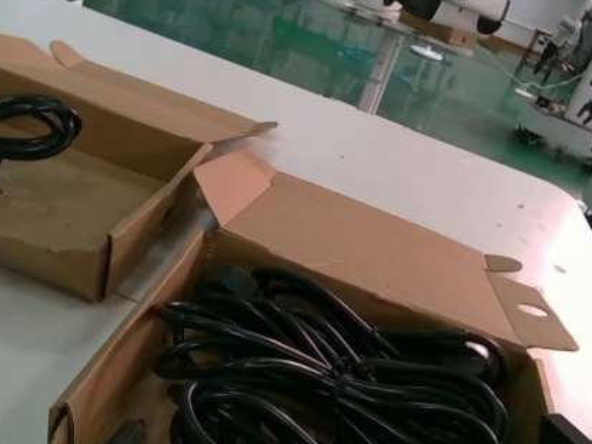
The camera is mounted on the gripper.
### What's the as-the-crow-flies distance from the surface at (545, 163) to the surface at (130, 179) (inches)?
Around 115 in, point to point.

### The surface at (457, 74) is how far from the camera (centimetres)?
About 434 cm.

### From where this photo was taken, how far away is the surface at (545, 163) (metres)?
Approximately 2.98 m.

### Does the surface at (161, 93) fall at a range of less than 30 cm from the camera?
no

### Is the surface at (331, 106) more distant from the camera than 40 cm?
yes

